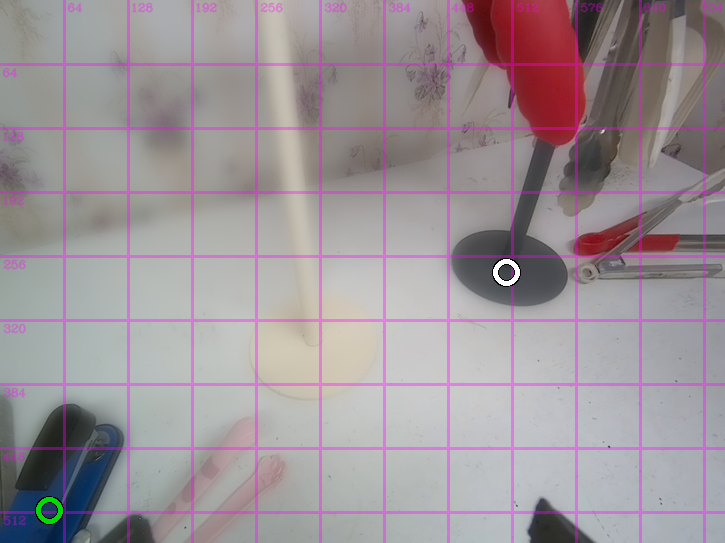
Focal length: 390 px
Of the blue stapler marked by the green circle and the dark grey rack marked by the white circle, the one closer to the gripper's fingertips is the blue stapler.
